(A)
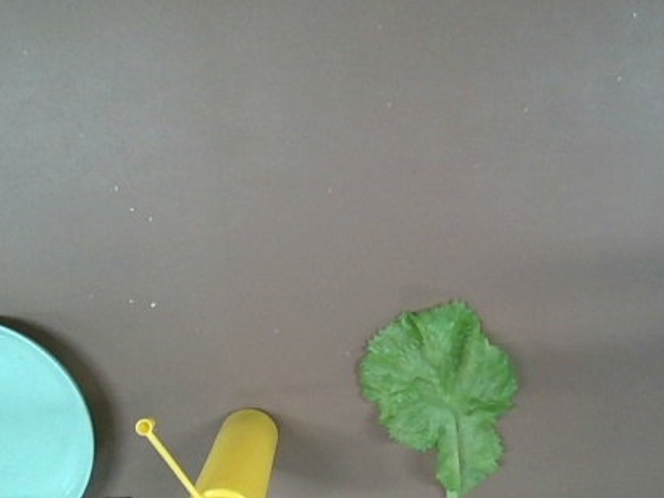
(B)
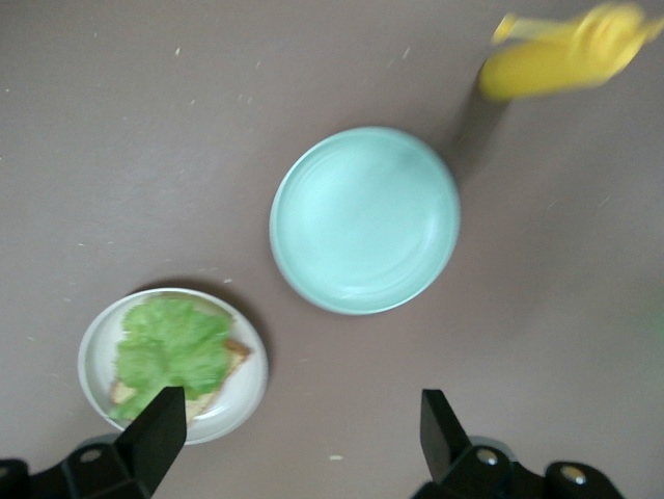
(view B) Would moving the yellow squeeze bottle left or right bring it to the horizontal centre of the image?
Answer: Left.
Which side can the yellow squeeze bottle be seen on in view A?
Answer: Left.
